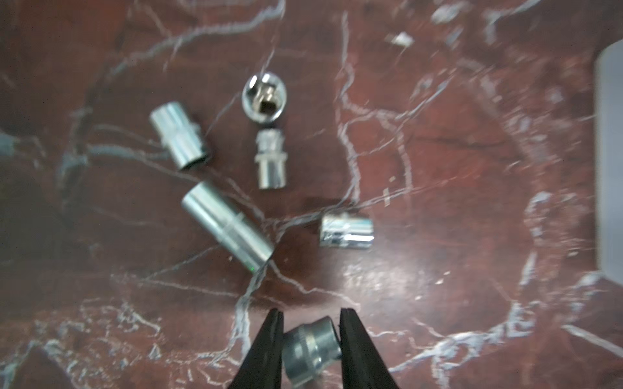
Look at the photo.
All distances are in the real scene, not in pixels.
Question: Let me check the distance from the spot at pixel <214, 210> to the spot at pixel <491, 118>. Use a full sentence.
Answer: Going straight from the spot at pixel <214, 210> to the spot at pixel <491, 118> covers 158 millimetres.

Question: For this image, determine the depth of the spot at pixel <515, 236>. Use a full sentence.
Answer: From the lens, the spot at pixel <515, 236> is about 133 millimetres away.

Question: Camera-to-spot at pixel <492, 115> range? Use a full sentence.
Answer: From the viewpoint of this photo, the spot at pixel <492, 115> is 125 millimetres away.

